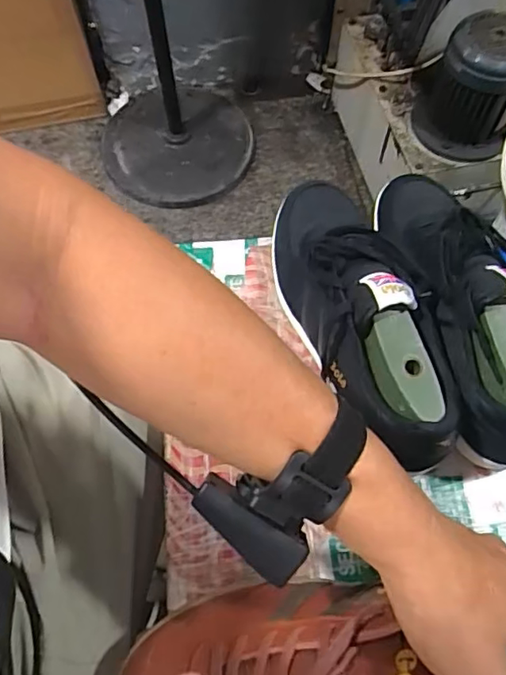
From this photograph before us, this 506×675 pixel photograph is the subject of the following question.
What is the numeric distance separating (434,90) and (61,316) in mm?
1136

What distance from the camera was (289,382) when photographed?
0.28 metres

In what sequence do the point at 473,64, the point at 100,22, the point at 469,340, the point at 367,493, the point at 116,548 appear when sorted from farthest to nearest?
the point at 100,22, the point at 473,64, the point at 116,548, the point at 469,340, the point at 367,493

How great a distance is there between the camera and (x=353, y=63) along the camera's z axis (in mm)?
1334

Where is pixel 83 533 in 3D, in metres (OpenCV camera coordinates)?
(-0.135, 0.156, 0.461)

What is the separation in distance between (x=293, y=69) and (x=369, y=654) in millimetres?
1516

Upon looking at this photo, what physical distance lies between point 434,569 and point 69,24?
1.46m

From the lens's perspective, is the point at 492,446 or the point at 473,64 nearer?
the point at 492,446

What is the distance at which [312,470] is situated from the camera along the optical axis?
0.931 ft

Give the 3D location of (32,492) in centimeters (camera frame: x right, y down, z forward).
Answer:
(-17.7, 12.5, 46.4)

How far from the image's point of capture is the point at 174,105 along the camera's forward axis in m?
1.54

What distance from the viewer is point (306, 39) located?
1.46 m

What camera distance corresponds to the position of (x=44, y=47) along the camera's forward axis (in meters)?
1.37

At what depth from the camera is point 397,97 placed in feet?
4.01

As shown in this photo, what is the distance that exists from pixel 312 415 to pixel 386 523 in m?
0.07

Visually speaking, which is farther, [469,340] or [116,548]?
[116,548]

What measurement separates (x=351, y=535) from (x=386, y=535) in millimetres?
19

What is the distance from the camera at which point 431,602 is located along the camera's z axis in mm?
291

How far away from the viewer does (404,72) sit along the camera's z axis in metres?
1.20

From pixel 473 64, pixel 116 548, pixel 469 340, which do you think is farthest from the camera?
pixel 473 64

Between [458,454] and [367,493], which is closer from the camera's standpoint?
[367,493]

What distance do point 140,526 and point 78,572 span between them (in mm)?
58

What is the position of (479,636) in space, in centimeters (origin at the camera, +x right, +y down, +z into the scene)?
(11.4, 15.0, 28.7)
